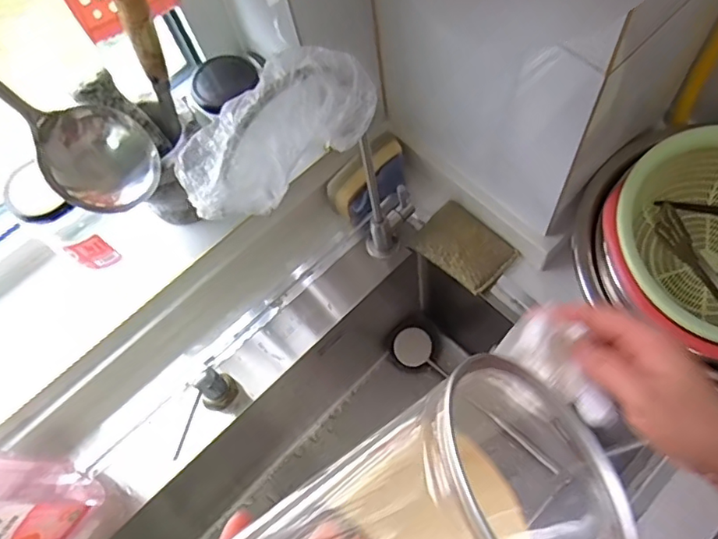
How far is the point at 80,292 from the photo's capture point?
2.309ft

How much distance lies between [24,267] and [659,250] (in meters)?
0.730

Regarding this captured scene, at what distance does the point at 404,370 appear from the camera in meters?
0.826

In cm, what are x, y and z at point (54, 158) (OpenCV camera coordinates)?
(-26.3, -9.4, 52.3)

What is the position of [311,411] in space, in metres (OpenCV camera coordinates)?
(-0.071, 0.221, 0.837)

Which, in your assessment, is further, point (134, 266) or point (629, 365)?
point (134, 266)

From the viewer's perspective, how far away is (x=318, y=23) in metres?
0.541

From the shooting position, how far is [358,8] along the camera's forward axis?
56.8 cm

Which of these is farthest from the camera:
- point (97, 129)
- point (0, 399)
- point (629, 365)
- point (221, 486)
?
point (221, 486)

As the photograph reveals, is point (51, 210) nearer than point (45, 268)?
Yes

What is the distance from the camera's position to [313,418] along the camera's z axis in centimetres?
83.5

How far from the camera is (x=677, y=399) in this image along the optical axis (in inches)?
11.01

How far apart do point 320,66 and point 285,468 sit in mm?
591

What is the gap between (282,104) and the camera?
0.404 meters

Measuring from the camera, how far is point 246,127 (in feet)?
1.303

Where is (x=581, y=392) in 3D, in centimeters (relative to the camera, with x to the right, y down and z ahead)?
(14.7, 8.1, 33.7)

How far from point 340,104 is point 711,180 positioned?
1.462 feet

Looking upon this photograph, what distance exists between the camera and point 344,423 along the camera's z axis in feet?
2.674

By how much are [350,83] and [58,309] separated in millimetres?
476

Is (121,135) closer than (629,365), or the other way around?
(629,365)

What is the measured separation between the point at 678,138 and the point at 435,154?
0.907ft

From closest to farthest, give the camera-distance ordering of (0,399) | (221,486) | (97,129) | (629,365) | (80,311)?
(629,365) < (97,129) < (0,399) < (80,311) < (221,486)

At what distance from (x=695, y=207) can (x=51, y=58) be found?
2.583ft
